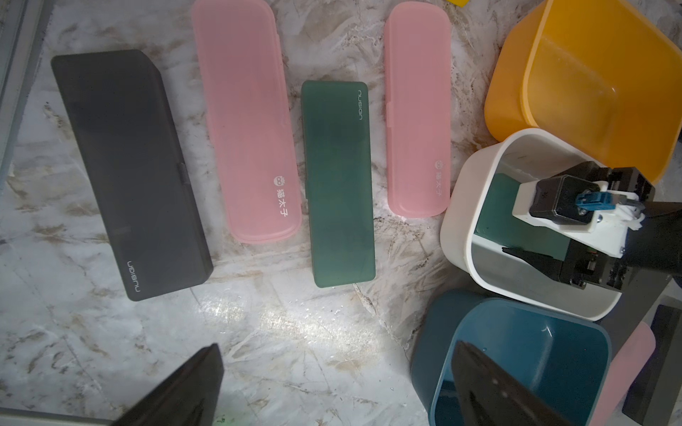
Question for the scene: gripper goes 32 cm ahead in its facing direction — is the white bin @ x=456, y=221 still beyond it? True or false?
False.

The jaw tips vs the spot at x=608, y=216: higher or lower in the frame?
Lower.

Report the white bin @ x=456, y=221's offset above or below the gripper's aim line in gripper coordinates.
3.3 cm down.

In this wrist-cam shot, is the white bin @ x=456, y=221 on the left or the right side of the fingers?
Right.

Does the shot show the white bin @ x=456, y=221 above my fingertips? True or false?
True.

